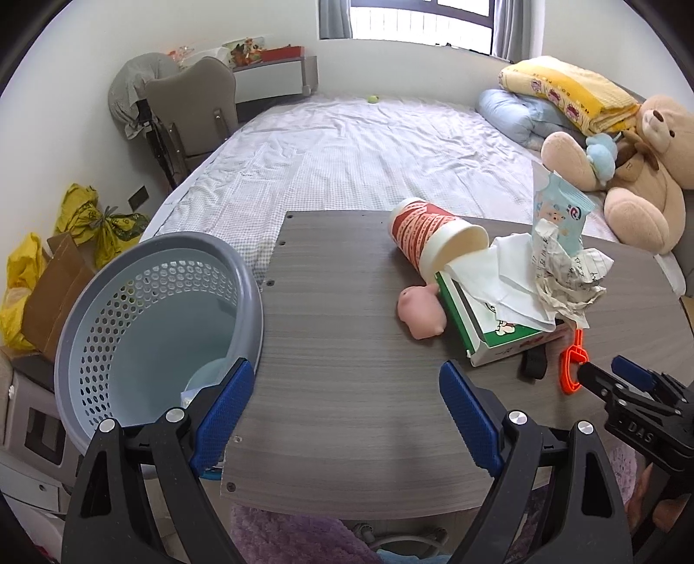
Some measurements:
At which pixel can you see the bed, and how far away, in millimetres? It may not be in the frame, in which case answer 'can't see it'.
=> (369, 148), 676 mm
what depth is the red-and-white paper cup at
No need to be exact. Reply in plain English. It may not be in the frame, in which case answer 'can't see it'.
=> The red-and-white paper cup appears at a camera distance of 202 mm.
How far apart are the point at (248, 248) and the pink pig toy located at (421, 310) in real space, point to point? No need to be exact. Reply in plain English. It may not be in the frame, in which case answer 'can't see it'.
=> The actual distance between the point at (248, 248) and the pink pig toy located at (421, 310) is close to 326 mm.
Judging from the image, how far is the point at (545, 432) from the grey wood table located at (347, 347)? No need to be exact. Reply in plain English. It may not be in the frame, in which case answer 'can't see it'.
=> From the point at (545, 432) to the grey wood table located at (347, 347) it is 159 mm.
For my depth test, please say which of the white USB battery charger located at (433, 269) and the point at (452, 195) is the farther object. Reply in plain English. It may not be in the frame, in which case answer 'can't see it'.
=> can't see it
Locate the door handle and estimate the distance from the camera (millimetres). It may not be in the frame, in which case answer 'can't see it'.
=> can't see it
